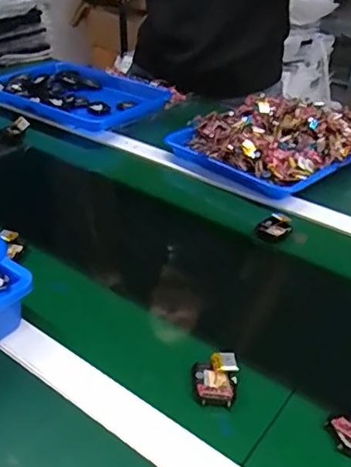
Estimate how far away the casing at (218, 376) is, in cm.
47.1
